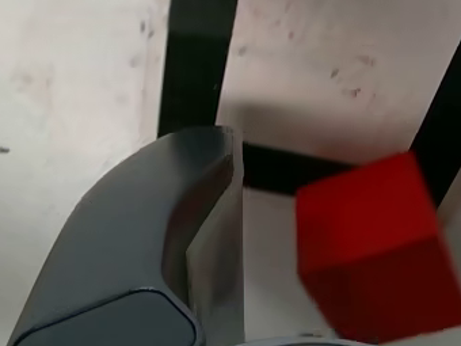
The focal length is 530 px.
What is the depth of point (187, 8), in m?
0.145
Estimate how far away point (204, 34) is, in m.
0.149
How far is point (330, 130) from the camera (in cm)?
16.5
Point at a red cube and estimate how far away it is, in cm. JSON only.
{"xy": [376, 265], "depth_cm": 13.9}
